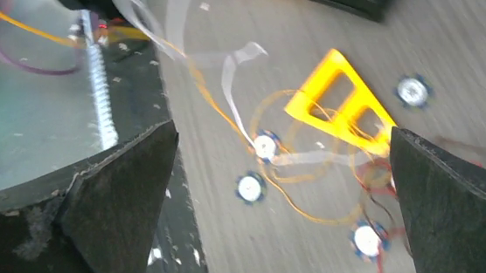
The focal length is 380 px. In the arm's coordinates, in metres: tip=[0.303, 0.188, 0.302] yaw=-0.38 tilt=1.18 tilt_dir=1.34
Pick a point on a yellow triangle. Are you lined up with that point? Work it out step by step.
Yellow triangle: pixel (339, 126)
Where the gripper would land, going straight down: (380, 175)
Error right in the picture ≈ -0.040 m
Error up in the picture ≈ 0.055 m
Picture right, in the arm's axes = (cos(yaw), sin(yaw)) = (cos(-0.38), sin(-0.38)) = (0.929, -0.371)
Picture up, in the arm's axes = (-sin(yaw), cos(yaw)) = (0.371, 0.929)
Move = error right * picture right + error up * picture up = -0.040 * (0.929, -0.371) + 0.055 * (0.371, 0.929) = (-0.017, 0.066) m
New position = tip + move = (0.303, 0.188) + (-0.017, 0.066) = (0.286, 0.254) m
Length of the move = sqrt((-0.017)^2 + 0.066^2) = 0.068 m
Lined up (within 0.02 m)? 0.068 >= 0.02, so no
